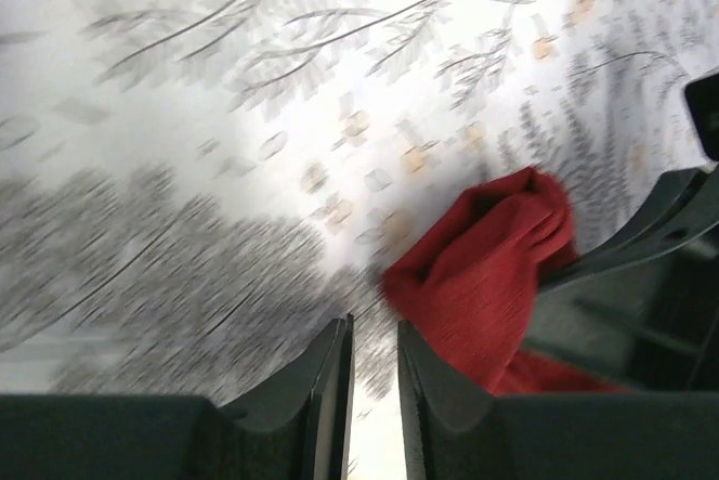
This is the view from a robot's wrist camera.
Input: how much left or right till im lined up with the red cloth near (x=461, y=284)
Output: Maybe 2.9 centimeters to the right.
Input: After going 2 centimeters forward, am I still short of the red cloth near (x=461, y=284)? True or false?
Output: False
